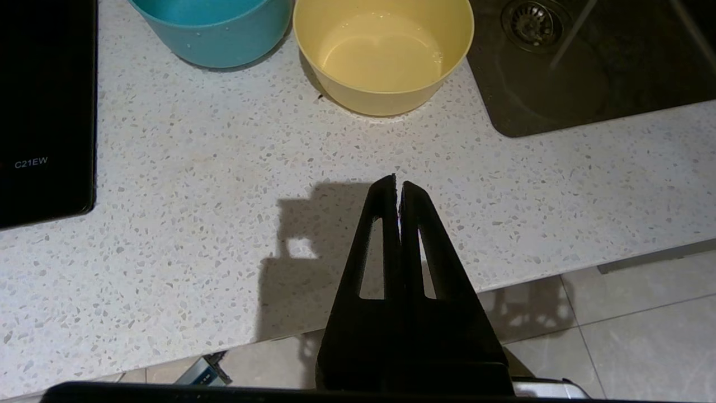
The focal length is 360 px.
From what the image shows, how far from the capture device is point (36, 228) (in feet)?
0.800

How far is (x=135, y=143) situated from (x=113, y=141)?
0.018m

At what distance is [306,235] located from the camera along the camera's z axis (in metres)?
0.248

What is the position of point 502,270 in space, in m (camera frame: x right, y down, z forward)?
(0.095, 0.042, 0.242)

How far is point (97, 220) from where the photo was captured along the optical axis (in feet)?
0.807

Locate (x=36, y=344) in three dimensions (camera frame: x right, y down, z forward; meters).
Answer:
(-0.200, 0.085, 0.223)

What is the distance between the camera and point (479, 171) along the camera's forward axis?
0.259m

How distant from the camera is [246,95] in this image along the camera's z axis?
0.907 ft

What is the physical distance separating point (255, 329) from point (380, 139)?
155mm

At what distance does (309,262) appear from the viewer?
24.3 cm

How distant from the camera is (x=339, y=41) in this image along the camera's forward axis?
0.286 m

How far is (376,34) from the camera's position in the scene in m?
0.290

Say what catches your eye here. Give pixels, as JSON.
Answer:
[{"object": "blue bowl", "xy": [215, 28]}, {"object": "yellow bowl", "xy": [382, 54]}]

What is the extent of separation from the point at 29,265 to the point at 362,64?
26.9 cm

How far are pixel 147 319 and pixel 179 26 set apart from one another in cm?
19.0
